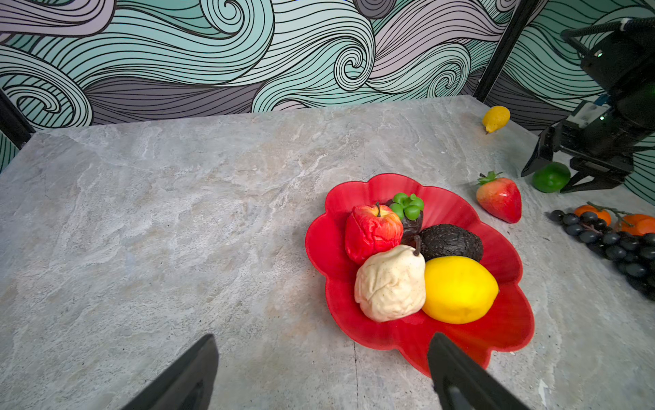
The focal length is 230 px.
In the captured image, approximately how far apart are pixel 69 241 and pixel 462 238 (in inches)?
19.95

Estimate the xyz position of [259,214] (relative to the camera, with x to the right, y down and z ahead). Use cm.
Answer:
(-9.9, 0.5, 35.7)

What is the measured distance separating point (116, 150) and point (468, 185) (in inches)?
26.49

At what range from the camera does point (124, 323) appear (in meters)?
0.245

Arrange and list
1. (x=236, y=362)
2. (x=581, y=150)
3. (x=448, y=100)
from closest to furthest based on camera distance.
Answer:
(x=236, y=362), (x=581, y=150), (x=448, y=100)

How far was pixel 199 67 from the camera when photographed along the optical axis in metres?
0.500

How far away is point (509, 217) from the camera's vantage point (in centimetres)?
37.5

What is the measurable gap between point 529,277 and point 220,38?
0.679 metres

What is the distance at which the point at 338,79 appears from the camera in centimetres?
61.8

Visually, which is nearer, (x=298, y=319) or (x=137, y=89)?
(x=298, y=319)

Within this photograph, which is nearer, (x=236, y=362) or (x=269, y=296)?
(x=236, y=362)

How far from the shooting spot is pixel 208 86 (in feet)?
1.738

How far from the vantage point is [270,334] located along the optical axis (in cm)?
24.9

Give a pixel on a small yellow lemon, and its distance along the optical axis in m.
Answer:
(496,119), 0.572 m

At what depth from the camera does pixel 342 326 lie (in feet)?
0.689

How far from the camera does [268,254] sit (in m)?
0.313

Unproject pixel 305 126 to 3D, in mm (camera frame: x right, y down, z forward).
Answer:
(-41, -187, 544)

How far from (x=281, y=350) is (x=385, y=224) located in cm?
16.8
